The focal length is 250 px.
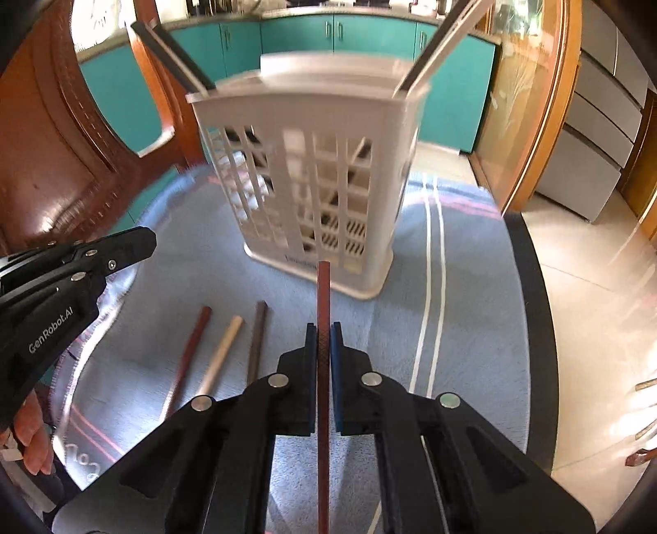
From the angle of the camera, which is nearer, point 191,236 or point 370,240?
point 370,240

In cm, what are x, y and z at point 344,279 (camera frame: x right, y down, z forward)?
(1.5, 0.9, 19.4)

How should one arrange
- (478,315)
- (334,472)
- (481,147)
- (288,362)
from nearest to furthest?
(288,362) < (334,472) < (478,315) < (481,147)

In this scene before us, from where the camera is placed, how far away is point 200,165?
294 mm

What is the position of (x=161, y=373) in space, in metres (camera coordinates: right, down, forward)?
(-0.133, 0.086, 0.161)

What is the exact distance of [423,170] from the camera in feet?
3.76

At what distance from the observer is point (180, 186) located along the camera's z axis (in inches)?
11.00

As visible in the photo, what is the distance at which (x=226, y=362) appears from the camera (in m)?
0.17

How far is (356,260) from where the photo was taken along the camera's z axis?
0.572ft

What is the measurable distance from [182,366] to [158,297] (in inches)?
3.03

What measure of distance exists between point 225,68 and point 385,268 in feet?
3.98

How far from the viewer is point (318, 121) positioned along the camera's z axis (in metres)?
0.10

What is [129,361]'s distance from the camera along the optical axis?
162mm

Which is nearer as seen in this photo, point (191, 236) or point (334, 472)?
point (334, 472)

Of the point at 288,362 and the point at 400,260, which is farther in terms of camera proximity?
the point at 400,260

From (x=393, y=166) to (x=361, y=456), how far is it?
0.557 feet

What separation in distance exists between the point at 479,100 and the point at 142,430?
1.68m

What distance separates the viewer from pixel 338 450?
0.13m

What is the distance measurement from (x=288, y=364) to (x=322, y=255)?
0.349 feet

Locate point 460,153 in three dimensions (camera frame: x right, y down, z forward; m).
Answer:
(0.851, -0.720, 1.310)

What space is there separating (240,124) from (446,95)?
4.735ft

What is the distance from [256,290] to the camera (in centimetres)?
21.3

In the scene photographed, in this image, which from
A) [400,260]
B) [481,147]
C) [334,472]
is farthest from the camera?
[481,147]
